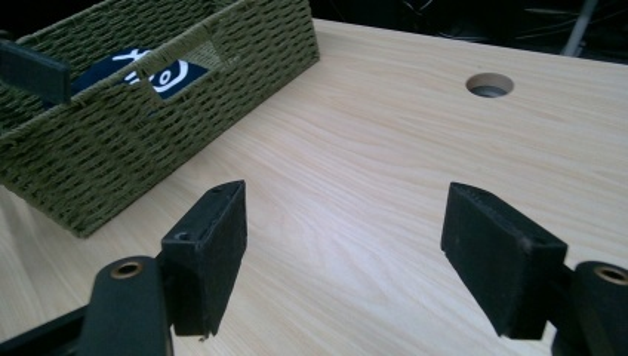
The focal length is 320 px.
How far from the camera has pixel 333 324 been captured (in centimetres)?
23.1

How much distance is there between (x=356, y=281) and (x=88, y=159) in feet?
0.90

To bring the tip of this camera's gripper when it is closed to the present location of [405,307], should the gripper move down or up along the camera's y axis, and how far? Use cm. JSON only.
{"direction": "down", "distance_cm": 8.4}

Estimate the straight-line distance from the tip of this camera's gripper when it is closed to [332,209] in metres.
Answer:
0.18

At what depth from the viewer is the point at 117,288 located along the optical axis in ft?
0.19

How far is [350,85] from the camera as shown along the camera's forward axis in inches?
16.37

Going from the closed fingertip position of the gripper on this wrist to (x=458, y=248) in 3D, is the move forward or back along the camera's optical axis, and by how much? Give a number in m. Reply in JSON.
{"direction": "back", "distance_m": 0.019}

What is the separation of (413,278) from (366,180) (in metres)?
0.10

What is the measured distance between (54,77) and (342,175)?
0.23 metres

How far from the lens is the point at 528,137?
0.30 meters

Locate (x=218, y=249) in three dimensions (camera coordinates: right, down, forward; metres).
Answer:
(-0.022, 0.017, 0.077)

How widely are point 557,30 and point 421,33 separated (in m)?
0.57

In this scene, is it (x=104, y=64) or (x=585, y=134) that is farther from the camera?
(x=104, y=64)

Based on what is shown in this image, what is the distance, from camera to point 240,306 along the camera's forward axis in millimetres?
254

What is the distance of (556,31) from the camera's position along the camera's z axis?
1.39 metres

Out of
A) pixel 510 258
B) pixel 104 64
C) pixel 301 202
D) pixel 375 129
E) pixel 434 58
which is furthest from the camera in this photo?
pixel 104 64

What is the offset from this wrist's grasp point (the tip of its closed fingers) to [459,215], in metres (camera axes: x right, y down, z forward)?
(0.033, 0.002, -0.020)

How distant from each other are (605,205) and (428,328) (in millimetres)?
171

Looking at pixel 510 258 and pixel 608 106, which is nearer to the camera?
pixel 510 258

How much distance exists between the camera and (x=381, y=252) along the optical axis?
25.9 cm

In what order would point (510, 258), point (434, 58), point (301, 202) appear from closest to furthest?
point (510, 258) < point (301, 202) < point (434, 58)

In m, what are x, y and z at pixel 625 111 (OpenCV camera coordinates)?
(0.294, -0.063, 0.301)

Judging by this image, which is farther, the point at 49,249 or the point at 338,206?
the point at 49,249

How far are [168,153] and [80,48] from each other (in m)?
0.26

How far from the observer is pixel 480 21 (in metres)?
1.58

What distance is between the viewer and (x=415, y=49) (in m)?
0.44

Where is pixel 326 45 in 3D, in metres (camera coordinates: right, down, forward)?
(0.022, -0.208, 0.498)
